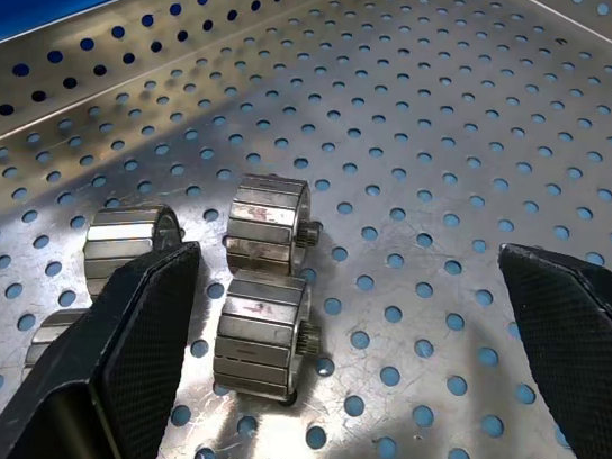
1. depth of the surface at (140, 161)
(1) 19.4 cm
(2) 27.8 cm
1
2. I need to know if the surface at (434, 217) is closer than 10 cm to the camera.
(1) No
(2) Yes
1
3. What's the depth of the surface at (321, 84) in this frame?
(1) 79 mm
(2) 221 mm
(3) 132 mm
2
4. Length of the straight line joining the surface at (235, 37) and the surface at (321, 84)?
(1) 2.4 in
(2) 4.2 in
1
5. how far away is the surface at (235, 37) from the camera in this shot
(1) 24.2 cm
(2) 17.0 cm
1
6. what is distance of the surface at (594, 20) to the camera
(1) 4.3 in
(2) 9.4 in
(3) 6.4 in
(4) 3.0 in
2
